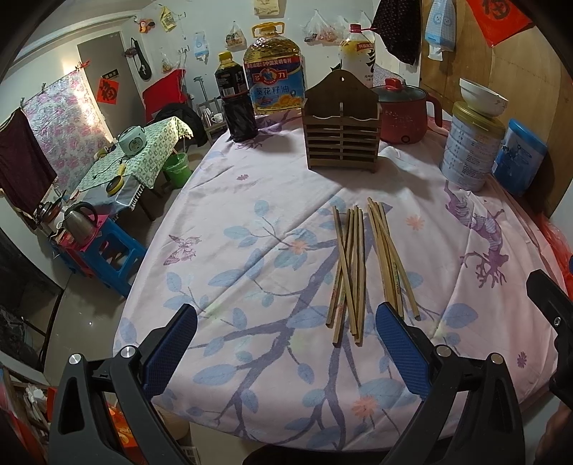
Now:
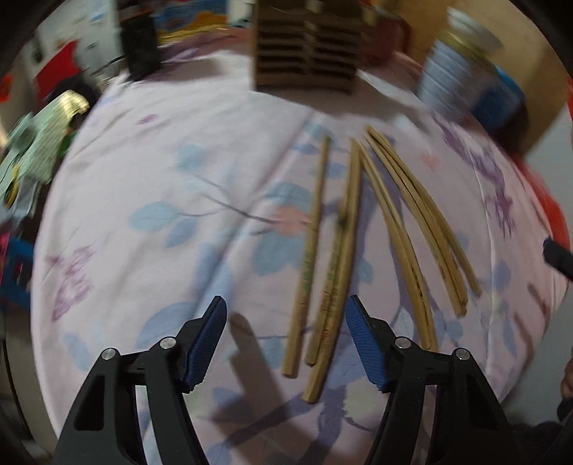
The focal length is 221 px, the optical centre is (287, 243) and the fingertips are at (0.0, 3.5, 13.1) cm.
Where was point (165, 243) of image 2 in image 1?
[238, 245]
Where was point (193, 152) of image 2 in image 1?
[263, 205]
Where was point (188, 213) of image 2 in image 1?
[254, 234]
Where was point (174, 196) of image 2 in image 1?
[249, 225]
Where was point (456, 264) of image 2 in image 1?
[401, 291]
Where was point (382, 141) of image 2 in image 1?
[374, 209]
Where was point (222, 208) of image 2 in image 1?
[269, 235]
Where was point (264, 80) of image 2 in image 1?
[314, 162]
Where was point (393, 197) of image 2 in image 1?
[365, 243]
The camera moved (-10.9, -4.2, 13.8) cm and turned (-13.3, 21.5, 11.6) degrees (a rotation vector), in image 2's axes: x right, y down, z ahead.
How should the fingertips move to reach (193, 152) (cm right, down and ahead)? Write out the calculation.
Match in image 1: (263, 205)
Lens distortion: too large to triangulate
Depth by eye ~ 17.7 cm
Right of the camera ~ -8.7 cm
Down from the camera ~ -8.4 cm
From the fingertips = (right, down, depth) - fingertips = (-8.7, -8.4, 17.7) - (0.0, 3.5, 13.1) = (-8.7, -11.9, 4.6) cm
Between the fingers? no
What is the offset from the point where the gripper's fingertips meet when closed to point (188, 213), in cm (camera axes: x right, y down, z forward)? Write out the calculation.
Match in image 1: (254, 234)
Lens distortion: too large to triangulate
Depth by eye ~ 15.2 cm
Right of the camera ~ -7.4 cm
Down from the camera ~ -2.2 cm
From the fingertips = (right, down, depth) - fingertips = (-7.4, -2.2, 15.2) - (0.0, 3.5, 13.1) = (-7.4, -5.7, 2.1) cm
Between the fingers? no
